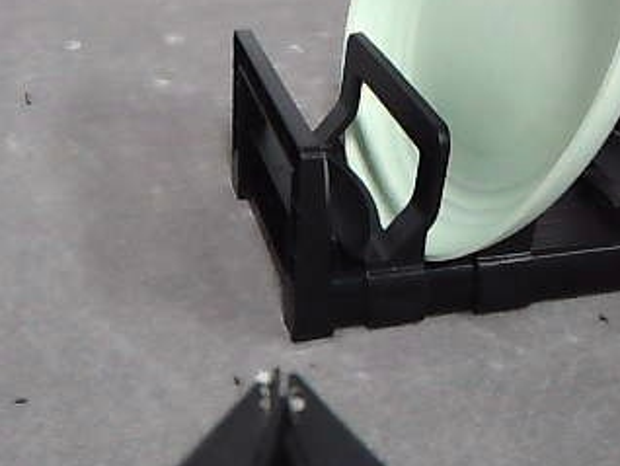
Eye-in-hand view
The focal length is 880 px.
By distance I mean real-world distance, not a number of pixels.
1. So how far is the point at (593, 96) from the point at (166, 217)?
Approximately 19.4 cm.
2. Could you estimate how far the point at (38, 392) is from the camera?
The camera is 29.7 cm from the point at (38, 392).
3. does the point at (593, 96) sit closer to the lens than the point at (418, 2) does
(Y/N)
Y
